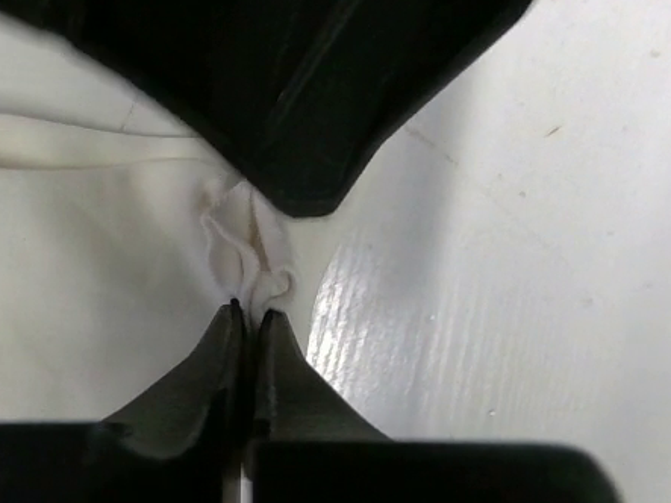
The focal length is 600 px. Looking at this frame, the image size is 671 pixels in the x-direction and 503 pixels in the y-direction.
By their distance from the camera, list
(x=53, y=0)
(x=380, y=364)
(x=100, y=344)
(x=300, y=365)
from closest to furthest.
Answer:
(x=53, y=0), (x=300, y=365), (x=100, y=344), (x=380, y=364)

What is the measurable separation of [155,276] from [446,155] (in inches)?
3.36

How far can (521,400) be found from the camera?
0.178 metres

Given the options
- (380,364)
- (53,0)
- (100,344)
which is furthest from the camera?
(380,364)

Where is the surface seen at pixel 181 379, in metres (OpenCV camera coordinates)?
(-0.025, 0.021, 0.094)

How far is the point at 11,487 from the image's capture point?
0.100ft

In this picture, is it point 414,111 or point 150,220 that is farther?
point 150,220

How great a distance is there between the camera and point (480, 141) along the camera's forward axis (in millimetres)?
170

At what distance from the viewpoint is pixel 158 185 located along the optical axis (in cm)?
14.8

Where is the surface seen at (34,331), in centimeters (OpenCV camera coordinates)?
(-7.6, 2.0, 14.2)

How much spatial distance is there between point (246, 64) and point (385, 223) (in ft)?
0.255

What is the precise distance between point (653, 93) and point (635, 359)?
0.079 metres

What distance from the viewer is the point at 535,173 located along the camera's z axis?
0.174 metres

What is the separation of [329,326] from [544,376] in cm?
6.7

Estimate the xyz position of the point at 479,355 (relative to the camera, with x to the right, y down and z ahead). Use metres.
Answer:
(0.041, 0.030, 0.174)

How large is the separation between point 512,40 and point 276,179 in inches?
3.56

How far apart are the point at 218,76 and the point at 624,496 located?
176 mm

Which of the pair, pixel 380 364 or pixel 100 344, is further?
pixel 380 364

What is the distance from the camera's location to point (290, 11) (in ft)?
0.293

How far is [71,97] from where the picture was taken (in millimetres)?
143

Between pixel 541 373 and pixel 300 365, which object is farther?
pixel 541 373

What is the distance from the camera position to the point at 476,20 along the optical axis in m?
0.089

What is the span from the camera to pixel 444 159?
0.549ft
